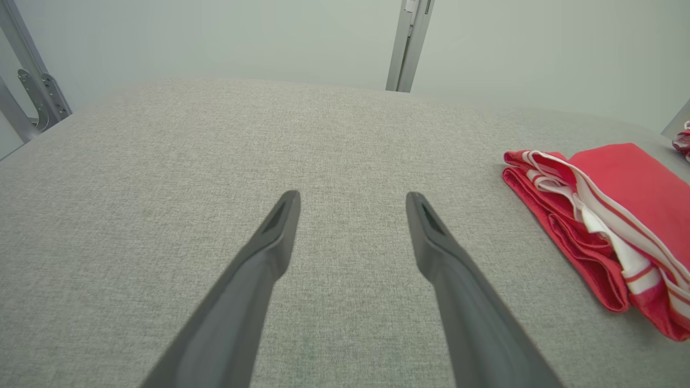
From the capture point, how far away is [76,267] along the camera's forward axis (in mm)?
167

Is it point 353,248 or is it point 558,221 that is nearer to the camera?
point 353,248

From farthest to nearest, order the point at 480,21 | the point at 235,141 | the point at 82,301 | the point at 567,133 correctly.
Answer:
the point at 480,21 → the point at 567,133 → the point at 235,141 → the point at 82,301

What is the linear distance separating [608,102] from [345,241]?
1.085 metres

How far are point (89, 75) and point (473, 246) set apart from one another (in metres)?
1.053

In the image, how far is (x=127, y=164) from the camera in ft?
0.791

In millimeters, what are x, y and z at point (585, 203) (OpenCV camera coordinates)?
(201, 16, 214)

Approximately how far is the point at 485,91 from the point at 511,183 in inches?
25.27

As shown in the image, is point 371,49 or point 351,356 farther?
point 371,49

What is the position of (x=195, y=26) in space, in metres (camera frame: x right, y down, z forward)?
(-0.383, -0.408, 0.659)

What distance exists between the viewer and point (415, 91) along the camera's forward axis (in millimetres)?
781

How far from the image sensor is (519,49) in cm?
70.8

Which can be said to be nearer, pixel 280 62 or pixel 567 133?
pixel 567 133

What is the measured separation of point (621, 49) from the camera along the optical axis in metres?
0.703

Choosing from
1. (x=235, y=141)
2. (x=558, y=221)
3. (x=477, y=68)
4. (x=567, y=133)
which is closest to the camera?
(x=558, y=221)

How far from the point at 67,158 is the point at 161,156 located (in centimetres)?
9.3

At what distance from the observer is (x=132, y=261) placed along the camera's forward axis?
174 mm

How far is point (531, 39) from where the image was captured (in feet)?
2.270

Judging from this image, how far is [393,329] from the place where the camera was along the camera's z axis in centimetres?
16.6

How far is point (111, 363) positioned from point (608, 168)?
1.406 ft

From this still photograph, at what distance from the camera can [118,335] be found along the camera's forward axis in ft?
0.476

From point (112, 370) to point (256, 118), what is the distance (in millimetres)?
264

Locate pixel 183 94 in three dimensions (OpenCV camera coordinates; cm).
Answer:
(-23.3, -13.2, 37.2)
